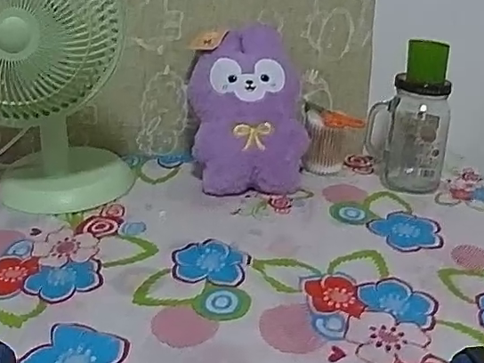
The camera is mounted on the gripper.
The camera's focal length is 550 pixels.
Input: If I push the green lid from its right side, will it move toward the centre or away from the centre of the photo?
Output: toward the centre
Input: Which way should I push the green desk fan to get it farther from the purple plush toy: right or left, from the camera's view?
Output: left
Input: If this photo were mirrored by mistake, on which side of the purple plush toy would the green lid appear, left or right?
Output: left
